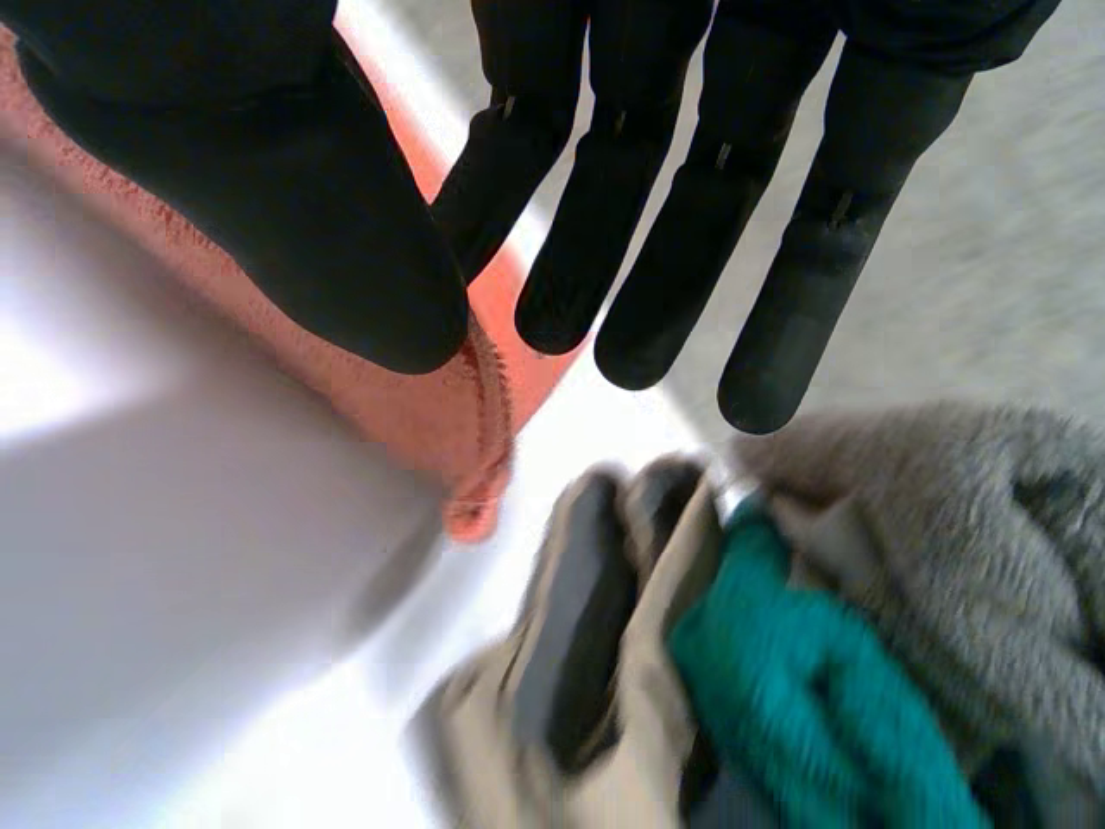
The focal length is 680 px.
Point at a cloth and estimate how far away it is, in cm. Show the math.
Position in the image: (800, 695)
Edge pixels: (749, 768), (881, 649)
Apparent span = √((881 - 749)² + (768 - 649)²) = 178 px
True span ≈ 4.4 cm
Distance from the camera = focal length · true span / apparent span = 680 · 4.4 / 178 = 16.8 cm
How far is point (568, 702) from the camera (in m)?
0.234
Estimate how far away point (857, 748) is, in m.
0.157
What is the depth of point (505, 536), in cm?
28.4
